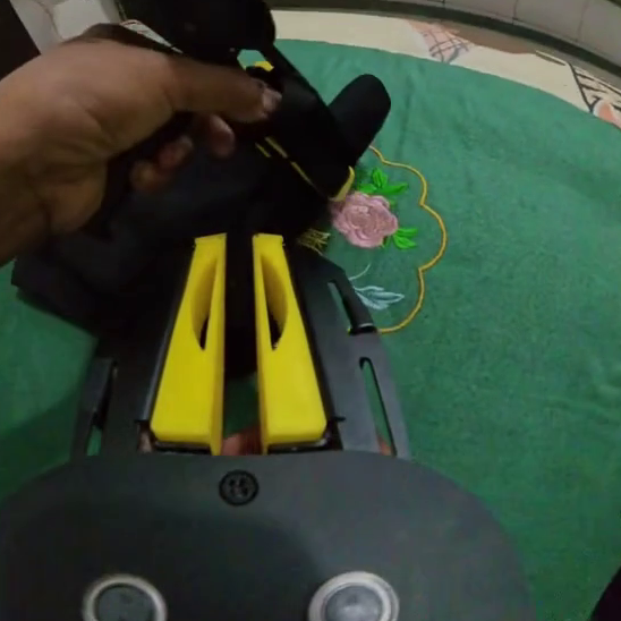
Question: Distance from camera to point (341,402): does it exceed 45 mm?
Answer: Yes

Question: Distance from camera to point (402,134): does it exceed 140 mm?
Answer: Yes

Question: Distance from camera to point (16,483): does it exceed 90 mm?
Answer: Yes

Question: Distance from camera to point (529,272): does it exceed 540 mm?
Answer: No

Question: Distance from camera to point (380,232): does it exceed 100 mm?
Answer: Yes

